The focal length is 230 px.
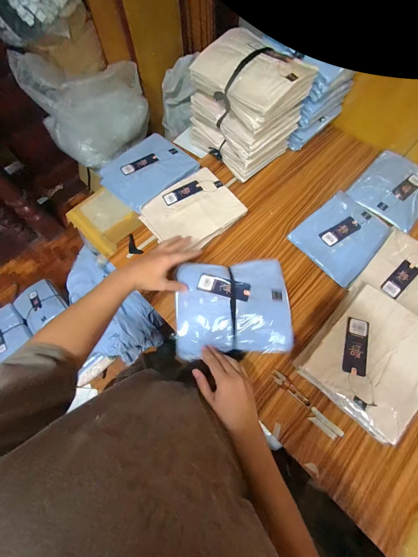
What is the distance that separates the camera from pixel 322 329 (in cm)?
58.0

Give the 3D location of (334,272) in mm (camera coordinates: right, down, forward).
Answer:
(338, -17, 630)

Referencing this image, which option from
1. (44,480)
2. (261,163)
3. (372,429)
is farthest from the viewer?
(261,163)

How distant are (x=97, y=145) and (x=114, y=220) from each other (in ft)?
3.042

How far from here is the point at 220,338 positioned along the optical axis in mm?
527

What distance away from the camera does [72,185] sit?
1.855m

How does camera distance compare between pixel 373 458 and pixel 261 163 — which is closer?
pixel 373 458

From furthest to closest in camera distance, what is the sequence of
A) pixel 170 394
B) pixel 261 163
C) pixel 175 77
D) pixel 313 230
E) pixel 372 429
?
pixel 175 77
pixel 261 163
pixel 313 230
pixel 372 429
pixel 170 394

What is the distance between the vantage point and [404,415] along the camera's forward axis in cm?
46.2

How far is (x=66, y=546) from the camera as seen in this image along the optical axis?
0.494 feet

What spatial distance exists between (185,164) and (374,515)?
3.148 feet

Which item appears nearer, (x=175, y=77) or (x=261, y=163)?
(x=261, y=163)

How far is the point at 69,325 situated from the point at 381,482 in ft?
2.235

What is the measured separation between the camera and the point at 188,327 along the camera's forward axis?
1.725 ft

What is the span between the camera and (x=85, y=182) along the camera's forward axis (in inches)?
63.72

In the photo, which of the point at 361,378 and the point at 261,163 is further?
the point at 261,163

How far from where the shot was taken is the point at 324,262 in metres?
0.643

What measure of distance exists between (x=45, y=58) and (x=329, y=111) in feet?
4.749

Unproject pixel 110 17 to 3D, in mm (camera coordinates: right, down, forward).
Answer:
(-572, -1522, 1368)

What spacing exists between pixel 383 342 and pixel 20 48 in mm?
2003

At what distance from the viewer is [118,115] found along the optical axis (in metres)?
1.277

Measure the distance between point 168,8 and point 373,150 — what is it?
1.301m

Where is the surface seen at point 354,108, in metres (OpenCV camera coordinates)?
(0.476, -0.554, 0.766)
